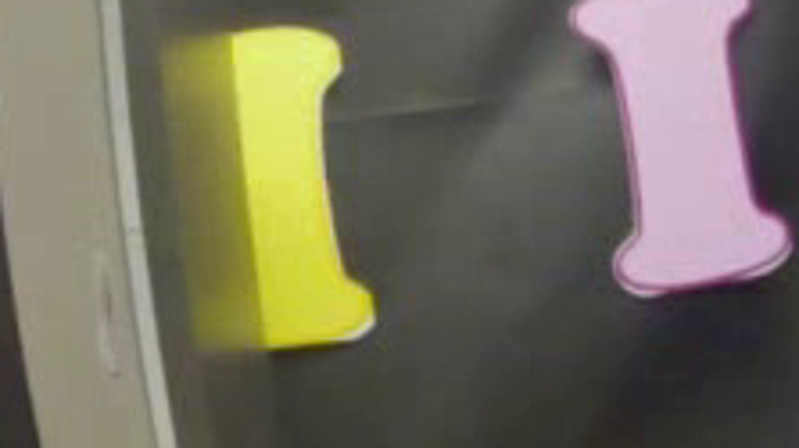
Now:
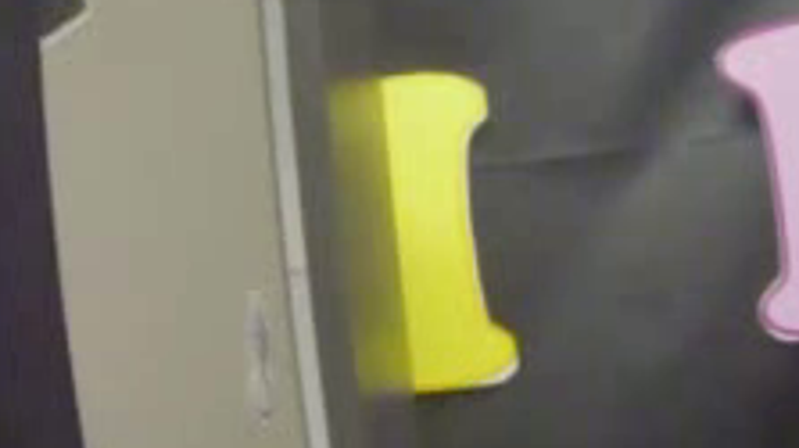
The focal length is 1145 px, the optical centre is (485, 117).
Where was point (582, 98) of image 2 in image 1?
[436, 53]
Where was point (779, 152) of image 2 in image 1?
[632, 108]
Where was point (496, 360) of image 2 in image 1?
[352, 316]
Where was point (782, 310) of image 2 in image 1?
[636, 265]
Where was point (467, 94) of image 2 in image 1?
[321, 49]
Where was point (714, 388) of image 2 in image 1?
[571, 343]
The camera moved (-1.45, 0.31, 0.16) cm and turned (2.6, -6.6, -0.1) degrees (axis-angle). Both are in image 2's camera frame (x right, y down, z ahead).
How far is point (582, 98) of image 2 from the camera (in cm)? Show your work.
Match in image 1: (436, 53)
Lens distortion: too large to triangulate
Depth by eye: about 102.1 cm
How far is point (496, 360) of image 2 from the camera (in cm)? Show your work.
Match in image 1: (352, 316)
Lens distortion: too large to triangulate
Depth by eye: about 99.8 cm
